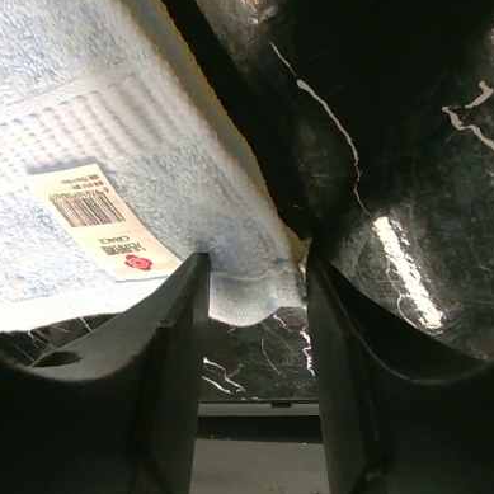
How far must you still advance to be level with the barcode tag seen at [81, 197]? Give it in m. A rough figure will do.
0.01
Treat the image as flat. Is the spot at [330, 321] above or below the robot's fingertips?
Below
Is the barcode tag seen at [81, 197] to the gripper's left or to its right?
left
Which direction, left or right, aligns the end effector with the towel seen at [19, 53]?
left
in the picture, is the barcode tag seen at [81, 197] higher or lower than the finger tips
Higher
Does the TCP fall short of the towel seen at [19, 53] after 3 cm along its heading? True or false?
False
